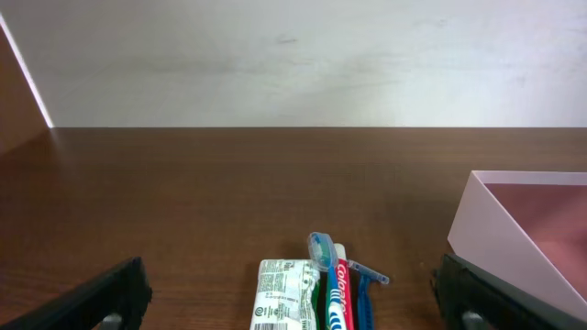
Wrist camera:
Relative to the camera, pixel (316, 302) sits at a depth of 9.9 inches.
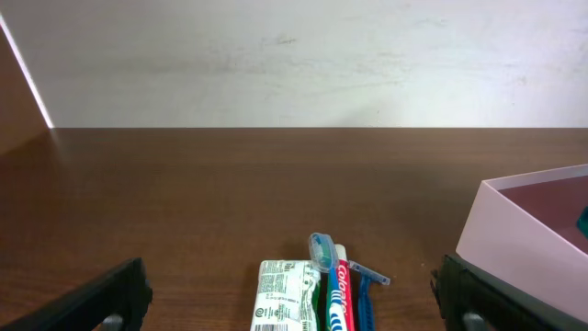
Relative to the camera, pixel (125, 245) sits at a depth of 13.4 inches.
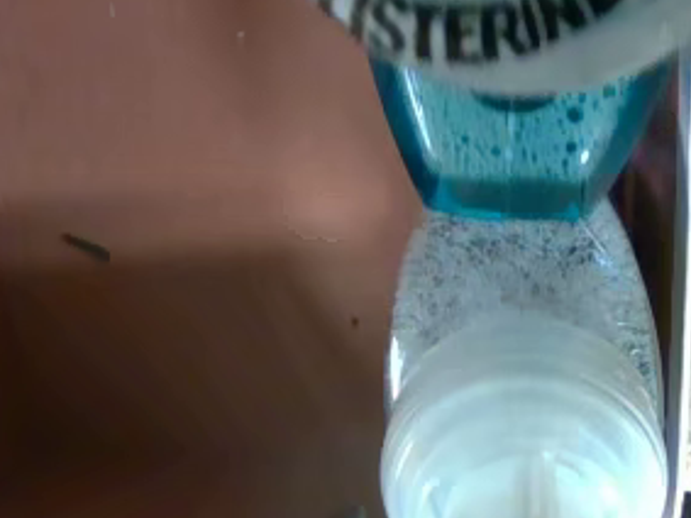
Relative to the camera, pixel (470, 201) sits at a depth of 3.6 inches.
